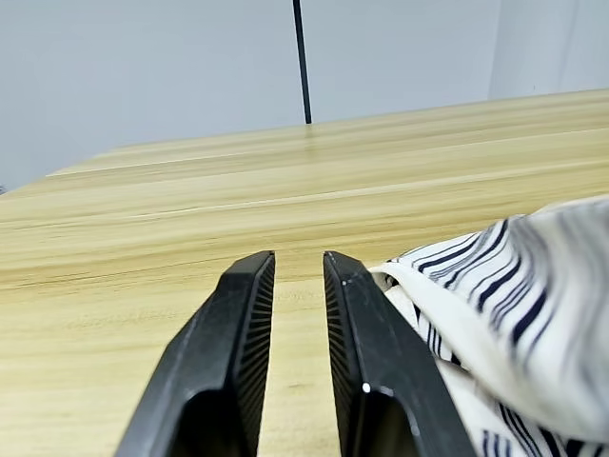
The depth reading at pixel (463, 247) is 18.0 cm.
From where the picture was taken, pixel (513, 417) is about 9.7 cm away.
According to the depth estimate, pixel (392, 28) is 83.1 cm from the camera.
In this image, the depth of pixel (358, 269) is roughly 7.7 cm.
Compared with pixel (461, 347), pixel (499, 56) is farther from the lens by 75.0 cm.
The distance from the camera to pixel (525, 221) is 18.7 cm.
